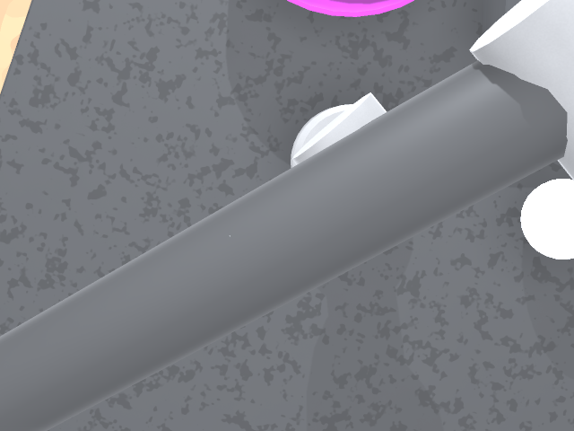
**how far apart the ball @ <563, 219> and the spot at pixel <274, 269>
Round it.**
Roughly 12 inches in a straight line.

**what depth is the ball @ <563, 219> at
Round it.**
Depth: 22 inches.

**Check whether the distance from the camera to the spot at pixel <500, 360> is below 50 inches. Yes or no?**
Yes.

